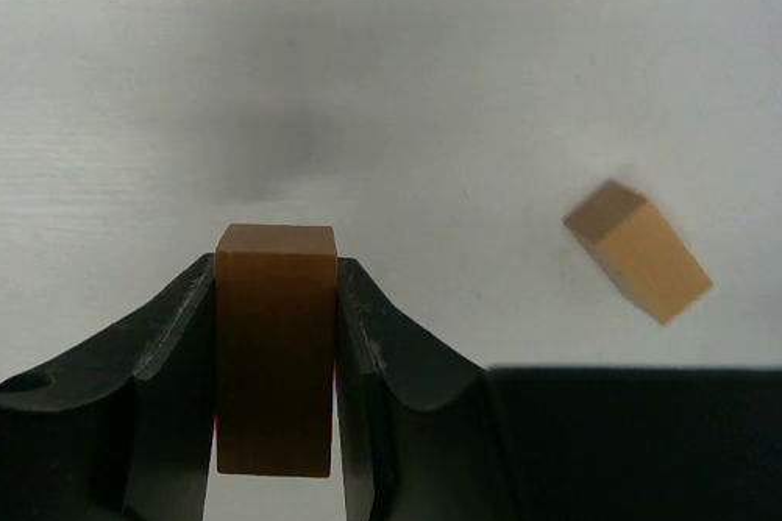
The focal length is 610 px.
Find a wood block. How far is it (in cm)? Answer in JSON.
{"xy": [623, 230], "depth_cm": 21.6}
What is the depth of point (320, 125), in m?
0.215
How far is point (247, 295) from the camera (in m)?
0.123
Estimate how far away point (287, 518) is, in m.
0.274
